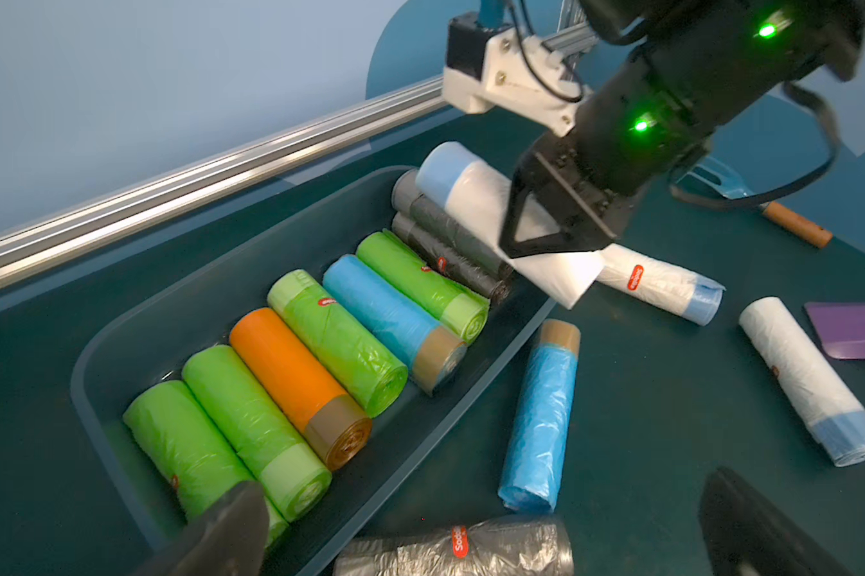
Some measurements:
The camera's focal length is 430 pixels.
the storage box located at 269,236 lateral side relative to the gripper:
Left
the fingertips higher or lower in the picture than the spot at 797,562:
Higher
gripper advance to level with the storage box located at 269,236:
30 centimetres
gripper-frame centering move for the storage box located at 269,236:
Left: 19 centimetres, down: 9 centimetres
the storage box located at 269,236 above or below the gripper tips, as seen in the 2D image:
Above
